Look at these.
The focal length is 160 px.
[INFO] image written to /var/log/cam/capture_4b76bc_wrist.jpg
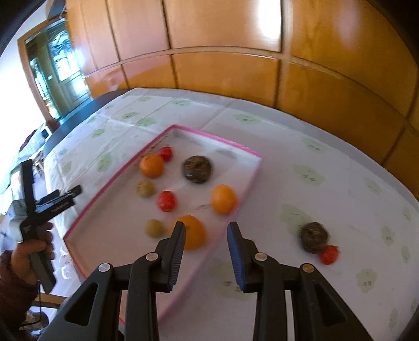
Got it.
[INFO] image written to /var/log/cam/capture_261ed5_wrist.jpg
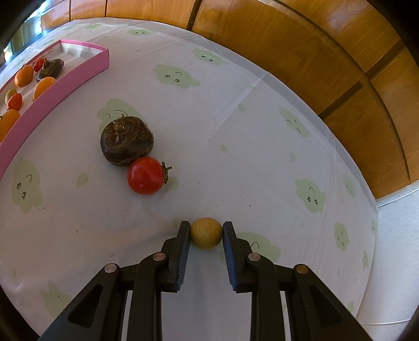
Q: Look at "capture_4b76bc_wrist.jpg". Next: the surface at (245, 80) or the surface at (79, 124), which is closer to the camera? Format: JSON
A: {"result": "surface at (245, 80)"}
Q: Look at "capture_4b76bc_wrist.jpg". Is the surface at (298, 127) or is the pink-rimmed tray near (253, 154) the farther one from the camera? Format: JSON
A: {"result": "surface at (298, 127)"}
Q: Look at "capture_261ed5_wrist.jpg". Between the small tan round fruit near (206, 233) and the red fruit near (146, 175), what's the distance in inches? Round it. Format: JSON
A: {"result_in": 2}
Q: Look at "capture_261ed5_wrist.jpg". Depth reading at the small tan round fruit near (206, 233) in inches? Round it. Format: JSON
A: {"result_in": 4}
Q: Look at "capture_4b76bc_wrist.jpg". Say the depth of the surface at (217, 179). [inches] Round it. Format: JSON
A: {"result_in": 10}
